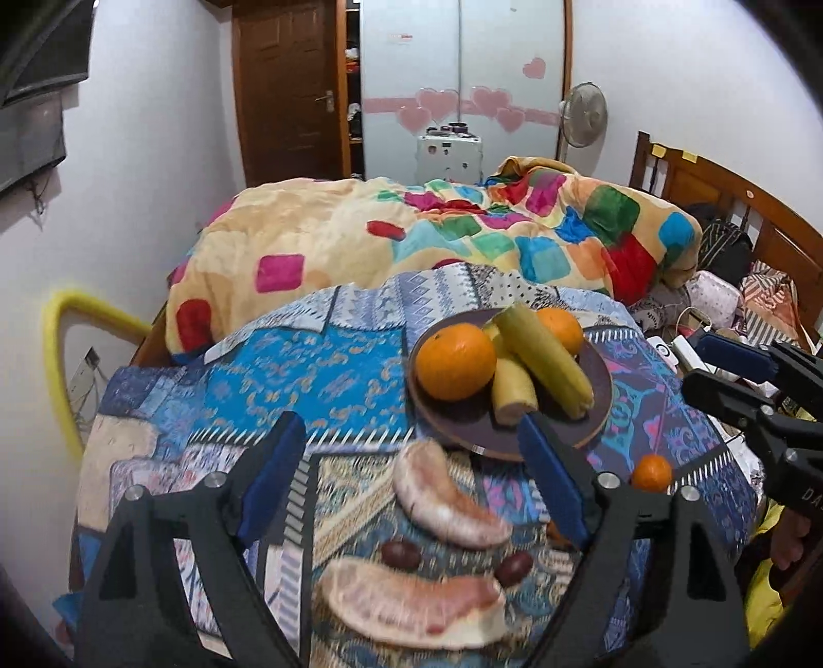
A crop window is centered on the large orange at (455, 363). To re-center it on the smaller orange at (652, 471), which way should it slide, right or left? Right.
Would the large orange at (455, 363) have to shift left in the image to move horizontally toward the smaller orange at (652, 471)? No.
